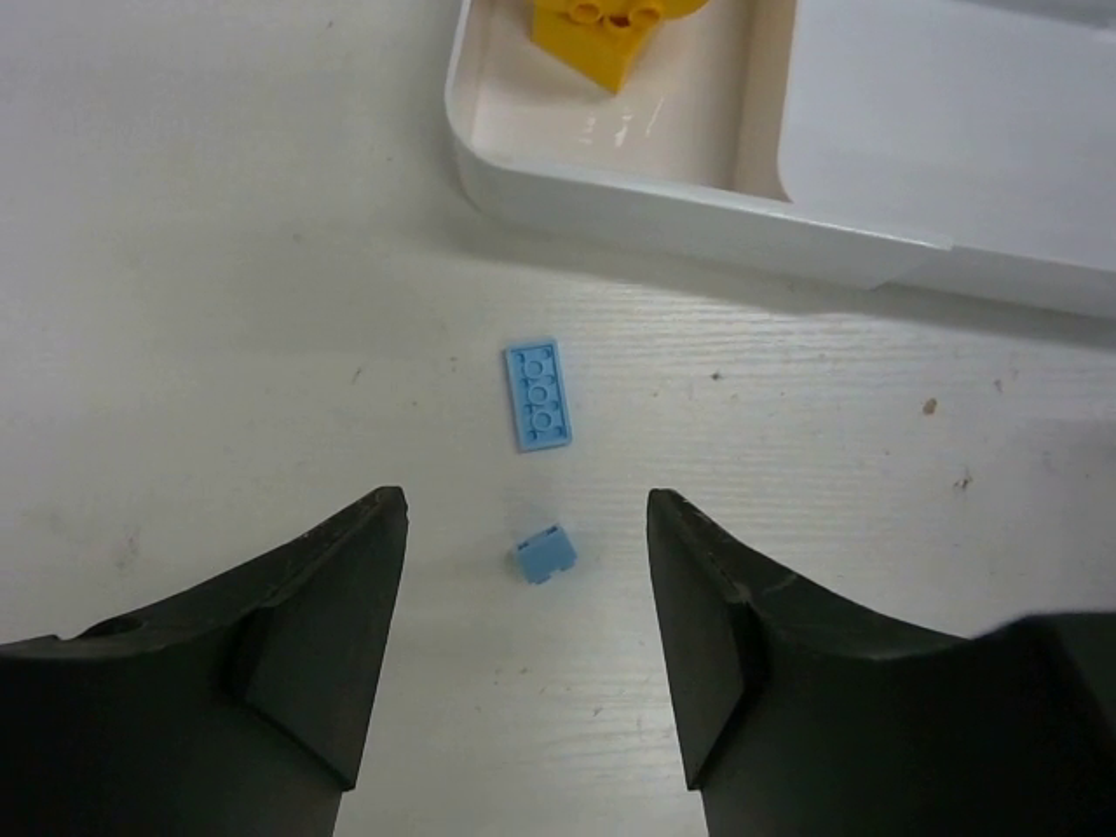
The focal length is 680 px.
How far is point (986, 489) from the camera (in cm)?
21.7
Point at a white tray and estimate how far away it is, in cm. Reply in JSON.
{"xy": [858, 143], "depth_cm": 21.5}
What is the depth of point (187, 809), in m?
0.07
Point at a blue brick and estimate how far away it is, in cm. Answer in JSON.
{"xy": [536, 384], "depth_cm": 20.4}
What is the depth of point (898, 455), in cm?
21.6
